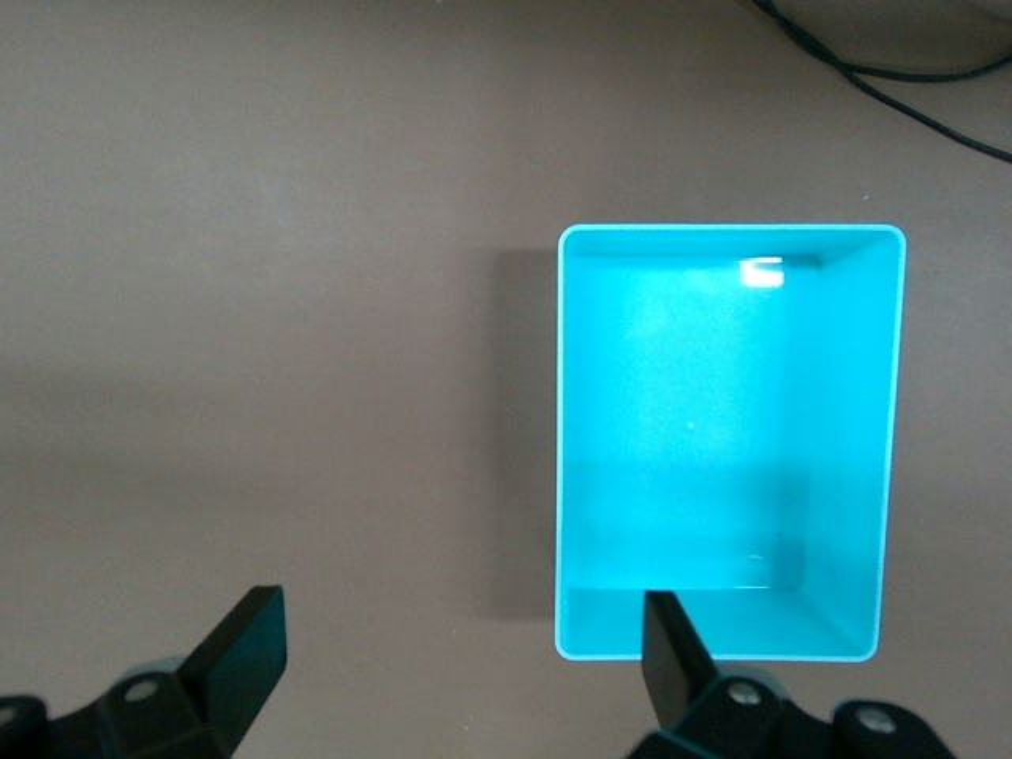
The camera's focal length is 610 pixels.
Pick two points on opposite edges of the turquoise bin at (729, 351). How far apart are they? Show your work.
Physical size ≈ 25.3 cm
Edges: (558, 440), (890, 443)
Apparent size = √((890 - 558)² + (443 - 440)²) = 332 px
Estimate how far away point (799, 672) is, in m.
0.560
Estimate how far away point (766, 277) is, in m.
0.522
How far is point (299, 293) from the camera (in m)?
0.535
